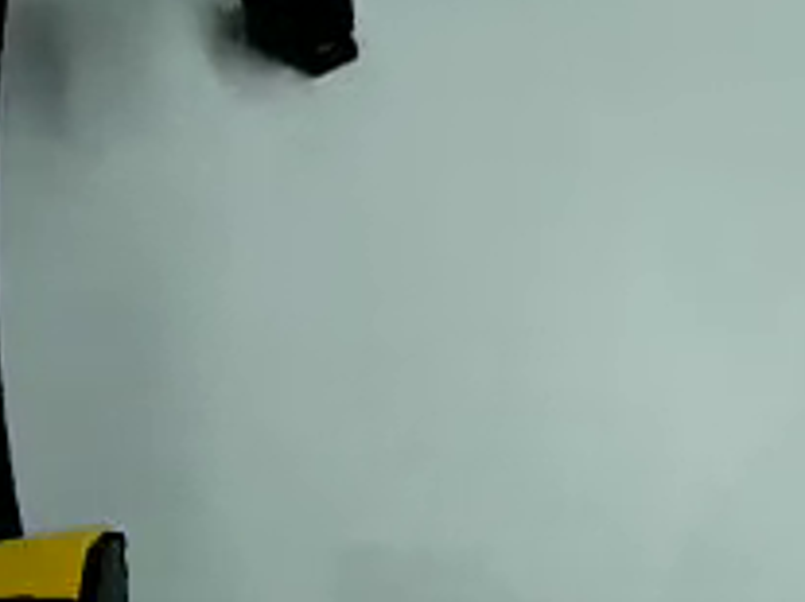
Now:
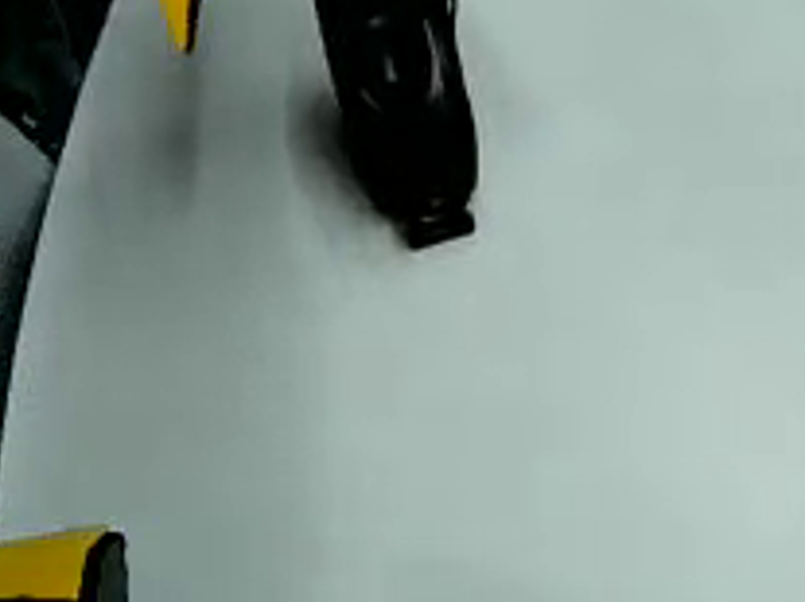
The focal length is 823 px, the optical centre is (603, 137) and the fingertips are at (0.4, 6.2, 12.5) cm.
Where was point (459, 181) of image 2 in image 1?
[343, 27]
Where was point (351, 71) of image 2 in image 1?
out of view
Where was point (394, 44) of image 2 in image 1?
out of view
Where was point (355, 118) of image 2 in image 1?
out of view
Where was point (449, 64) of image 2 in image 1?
out of view
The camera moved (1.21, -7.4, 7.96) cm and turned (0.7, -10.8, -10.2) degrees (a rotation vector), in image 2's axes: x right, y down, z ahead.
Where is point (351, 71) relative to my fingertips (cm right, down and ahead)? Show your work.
Same point in image 1: out of view, so can't triangulate
Estimated depth ~ 26.6 cm
Right of the camera ~ -8.4 cm
Down from the camera ~ -2.2 cm
Offset = (right, down, depth) - fingertips = (-8.4, -2.2, 26.6) - (0.4, 6.2, 12.5) = (-8.8, -8.4, 14.1) cm
Between the fingers? no
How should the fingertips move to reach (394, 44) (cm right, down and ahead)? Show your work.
Same point in image 1: out of view, so can't triangulate
Estimated depth ~ 26.4 cm
Right of the camera ~ -6.9 cm
Down from the camera ~ -3.1 cm
Offset = (right, down, depth) - fingertips = (-6.9, -3.1, 26.4) - (0.4, 6.2, 12.5) = (-7.3, -9.3, 13.9) cm
Between the fingers? no
